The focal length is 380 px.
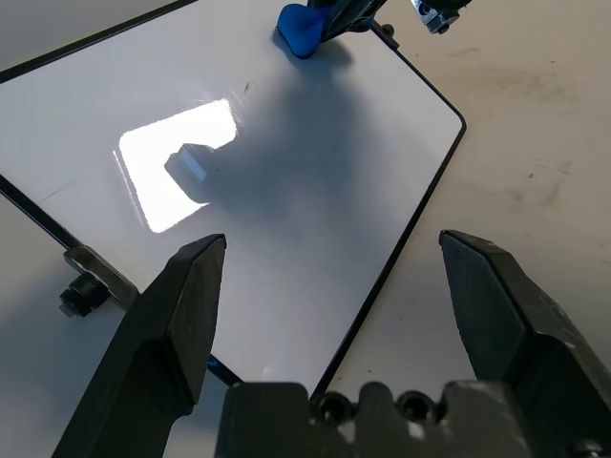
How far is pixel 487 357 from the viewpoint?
85 millimetres

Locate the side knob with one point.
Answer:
(80, 291)

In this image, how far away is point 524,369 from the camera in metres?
0.075
